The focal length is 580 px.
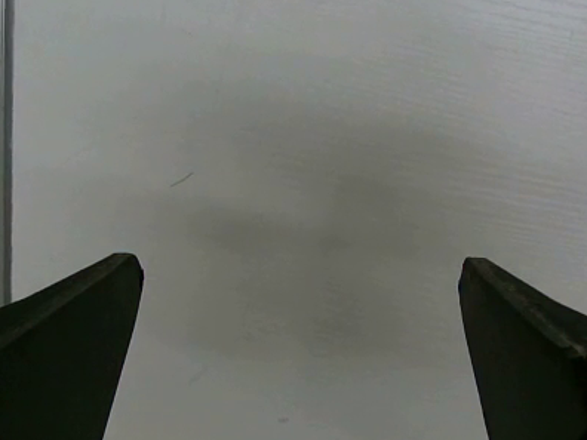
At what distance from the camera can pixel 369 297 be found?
0.27m

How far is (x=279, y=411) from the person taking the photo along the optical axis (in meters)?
0.30

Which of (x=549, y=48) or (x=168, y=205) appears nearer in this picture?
(x=549, y=48)

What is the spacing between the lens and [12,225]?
0.29 metres

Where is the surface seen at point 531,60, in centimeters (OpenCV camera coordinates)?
(9.3, -6.3, 22.1)

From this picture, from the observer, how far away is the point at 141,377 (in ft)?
1.02

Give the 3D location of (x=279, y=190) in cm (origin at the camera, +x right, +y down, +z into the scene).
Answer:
(-0.6, -1.3, 25.9)

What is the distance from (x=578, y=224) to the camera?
23.9 cm

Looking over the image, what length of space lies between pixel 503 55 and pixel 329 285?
0.12 metres

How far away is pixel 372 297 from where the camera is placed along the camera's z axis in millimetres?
268

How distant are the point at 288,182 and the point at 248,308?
0.07 meters

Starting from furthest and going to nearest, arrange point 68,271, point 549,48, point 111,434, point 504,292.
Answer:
point 111,434 > point 68,271 > point 549,48 > point 504,292

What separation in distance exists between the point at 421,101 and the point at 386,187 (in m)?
0.04

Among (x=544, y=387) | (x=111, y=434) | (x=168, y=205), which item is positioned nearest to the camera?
(x=544, y=387)

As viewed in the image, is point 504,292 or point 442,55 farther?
point 442,55

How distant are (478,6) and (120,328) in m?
0.17

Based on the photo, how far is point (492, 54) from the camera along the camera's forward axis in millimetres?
223

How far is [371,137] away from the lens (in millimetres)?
243

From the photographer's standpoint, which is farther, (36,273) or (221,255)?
(36,273)

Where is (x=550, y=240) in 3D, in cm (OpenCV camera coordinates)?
(11.0, 0.9, 24.3)

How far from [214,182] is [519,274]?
141 mm

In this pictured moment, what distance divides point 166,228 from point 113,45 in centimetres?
8.6

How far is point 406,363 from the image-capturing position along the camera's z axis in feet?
0.91
